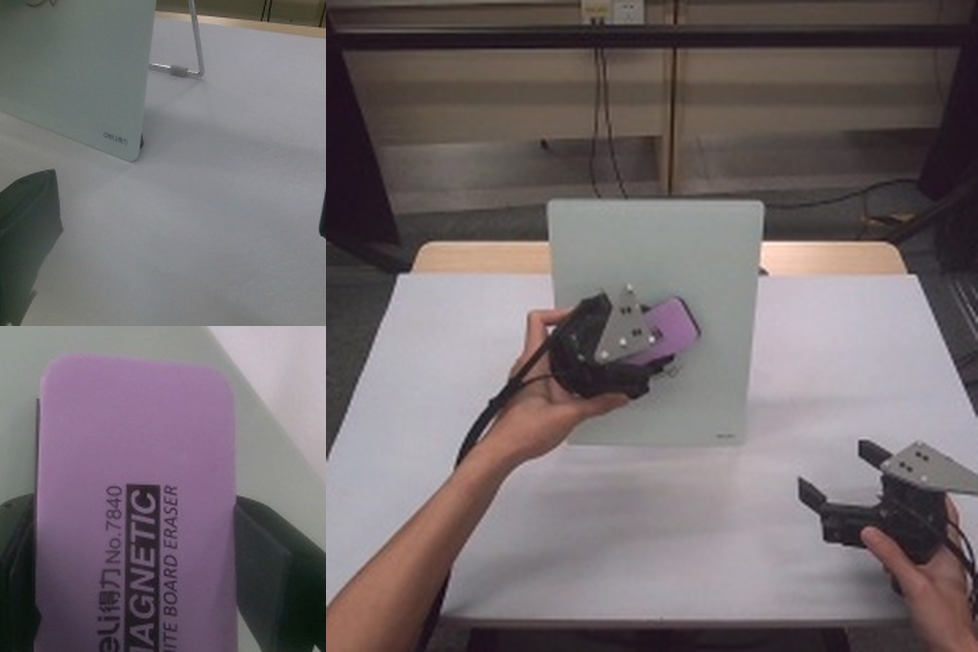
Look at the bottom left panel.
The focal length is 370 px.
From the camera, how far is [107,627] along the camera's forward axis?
0.076 m

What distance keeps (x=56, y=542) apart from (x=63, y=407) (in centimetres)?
2.9

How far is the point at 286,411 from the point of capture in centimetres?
32.4

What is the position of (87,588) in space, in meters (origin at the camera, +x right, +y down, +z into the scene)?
(-0.016, 0.021, 0.075)

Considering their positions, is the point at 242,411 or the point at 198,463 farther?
the point at 242,411

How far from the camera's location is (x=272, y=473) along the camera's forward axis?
292 millimetres

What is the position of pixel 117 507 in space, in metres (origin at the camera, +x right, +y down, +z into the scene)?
(-0.010, 0.004, 0.079)

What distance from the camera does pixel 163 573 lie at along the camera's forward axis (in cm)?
8.1

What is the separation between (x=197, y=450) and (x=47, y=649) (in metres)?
0.054

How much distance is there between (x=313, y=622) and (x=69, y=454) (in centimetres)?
5.7

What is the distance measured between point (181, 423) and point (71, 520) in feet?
0.108

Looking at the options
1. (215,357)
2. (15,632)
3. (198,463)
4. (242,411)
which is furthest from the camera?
(215,357)

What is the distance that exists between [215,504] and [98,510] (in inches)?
1.05

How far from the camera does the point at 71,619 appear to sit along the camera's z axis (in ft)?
0.243

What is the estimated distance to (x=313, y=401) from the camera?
1.050ft

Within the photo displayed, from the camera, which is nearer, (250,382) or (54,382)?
(54,382)

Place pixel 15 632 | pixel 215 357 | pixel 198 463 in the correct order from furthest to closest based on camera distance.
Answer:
pixel 215 357 → pixel 198 463 → pixel 15 632

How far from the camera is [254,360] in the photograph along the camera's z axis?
1.230 ft

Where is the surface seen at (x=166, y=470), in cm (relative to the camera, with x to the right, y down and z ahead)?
(0.0, -0.4, 8.3)

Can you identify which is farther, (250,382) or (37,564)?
(250,382)

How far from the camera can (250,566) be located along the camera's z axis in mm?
83

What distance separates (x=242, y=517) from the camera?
0.280 feet

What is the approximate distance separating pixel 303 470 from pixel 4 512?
0.246 metres
